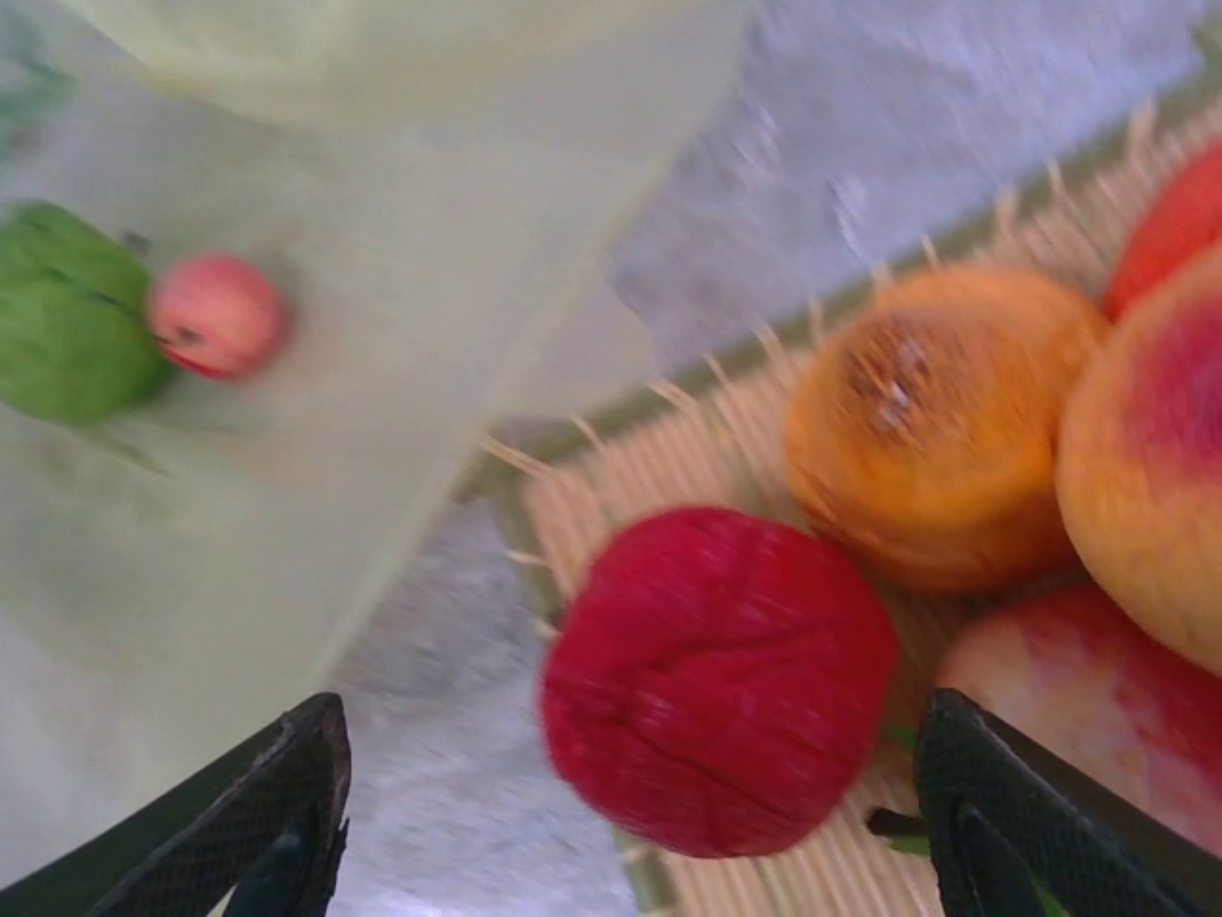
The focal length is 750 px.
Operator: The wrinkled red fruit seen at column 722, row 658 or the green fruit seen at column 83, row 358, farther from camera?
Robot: the green fruit
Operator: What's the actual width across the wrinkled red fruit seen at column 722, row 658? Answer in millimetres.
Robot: 55 mm
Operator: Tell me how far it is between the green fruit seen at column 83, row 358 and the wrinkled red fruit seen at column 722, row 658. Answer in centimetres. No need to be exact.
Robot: 24 cm
